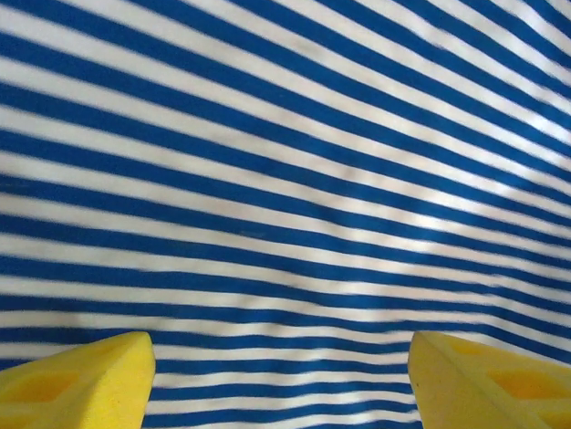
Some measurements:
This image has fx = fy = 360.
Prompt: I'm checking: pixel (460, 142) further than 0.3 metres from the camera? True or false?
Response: false

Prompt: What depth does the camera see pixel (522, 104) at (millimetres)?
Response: about 134 millimetres

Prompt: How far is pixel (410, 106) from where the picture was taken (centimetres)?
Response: about 11.5 centimetres

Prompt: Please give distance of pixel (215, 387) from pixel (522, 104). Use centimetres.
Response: about 14.9 centimetres

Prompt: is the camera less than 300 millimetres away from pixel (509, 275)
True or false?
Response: true

